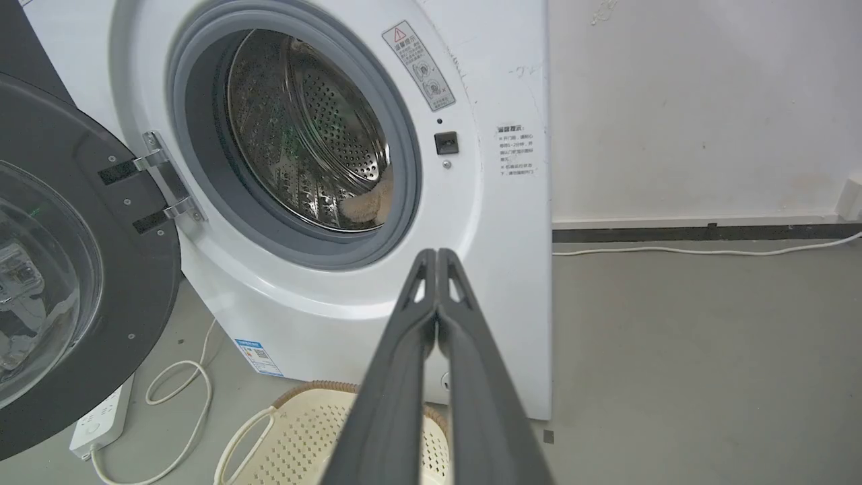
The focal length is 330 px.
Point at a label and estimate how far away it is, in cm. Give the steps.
Position in the image: (402, 39)
Edge pixels: (394, 27), (446, 106)
Apparent size = √((446 − 394)² + (106 − 27)²) = 95 px
Actual size ≈ 8.0 cm
Distance = focal length × actual size ÷ apparent size = 330 × 8.0 ÷ 95 = 27.8 cm
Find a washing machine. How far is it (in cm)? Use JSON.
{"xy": [304, 140], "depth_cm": 62.0}
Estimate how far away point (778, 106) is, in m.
0.622
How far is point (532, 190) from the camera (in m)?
0.309
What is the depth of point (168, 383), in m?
0.783
